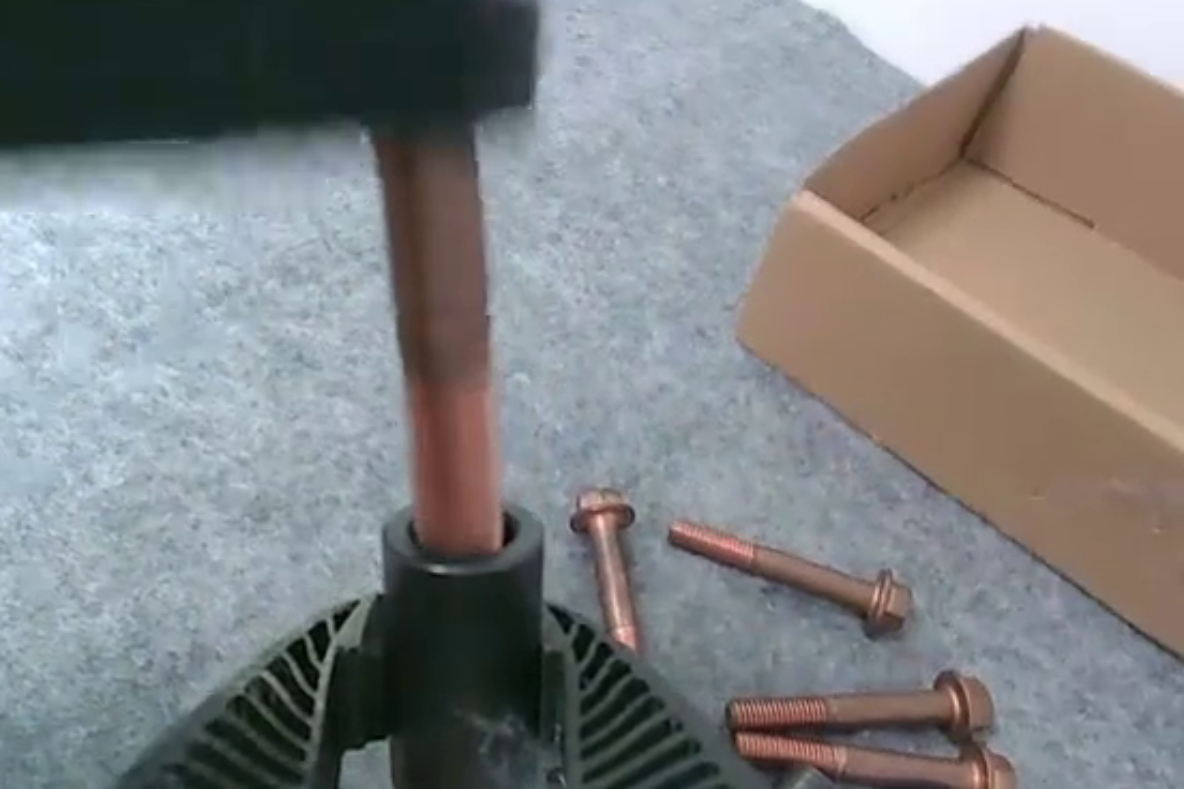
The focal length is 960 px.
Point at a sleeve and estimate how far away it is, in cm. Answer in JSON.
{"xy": [460, 689], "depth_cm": 12.0}
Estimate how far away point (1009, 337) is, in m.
0.29
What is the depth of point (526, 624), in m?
0.12
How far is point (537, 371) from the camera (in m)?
0.35
